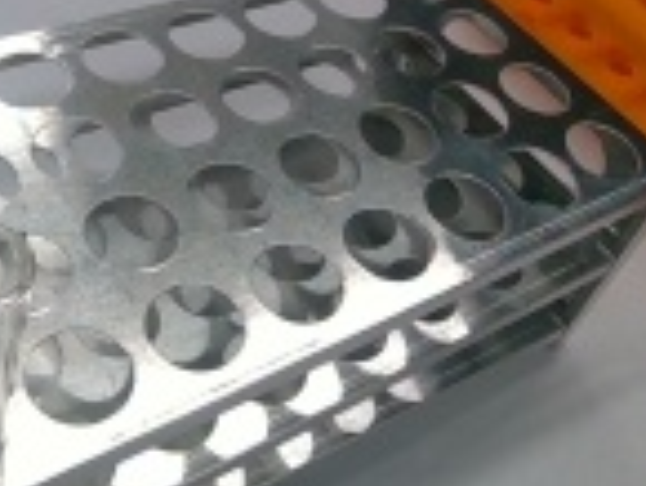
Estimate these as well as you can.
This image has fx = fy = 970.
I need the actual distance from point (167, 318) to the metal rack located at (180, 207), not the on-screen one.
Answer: 26 millimetres.
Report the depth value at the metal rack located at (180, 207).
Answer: 193 millimetres.
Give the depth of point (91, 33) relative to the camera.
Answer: 219 millimetres.
